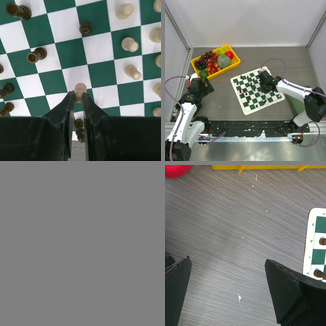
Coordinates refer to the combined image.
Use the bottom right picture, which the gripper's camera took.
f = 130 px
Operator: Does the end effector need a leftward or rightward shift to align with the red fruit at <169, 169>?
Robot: Left.
